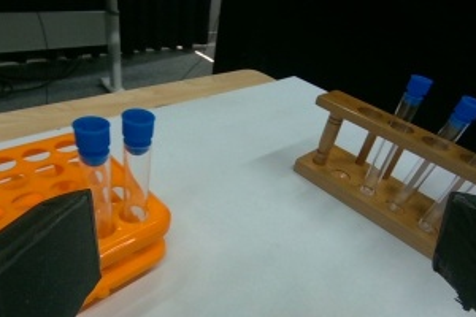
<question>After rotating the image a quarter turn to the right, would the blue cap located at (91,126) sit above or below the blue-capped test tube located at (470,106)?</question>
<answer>above</answer>
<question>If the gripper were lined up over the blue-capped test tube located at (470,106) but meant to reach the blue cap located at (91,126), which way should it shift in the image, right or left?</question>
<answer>left</answer>
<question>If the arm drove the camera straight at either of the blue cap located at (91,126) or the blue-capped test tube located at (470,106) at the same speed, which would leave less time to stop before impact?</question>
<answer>the blue cap</answer>
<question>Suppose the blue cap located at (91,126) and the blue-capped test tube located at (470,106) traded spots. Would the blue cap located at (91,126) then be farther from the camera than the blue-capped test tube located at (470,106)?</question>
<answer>yes</answer>
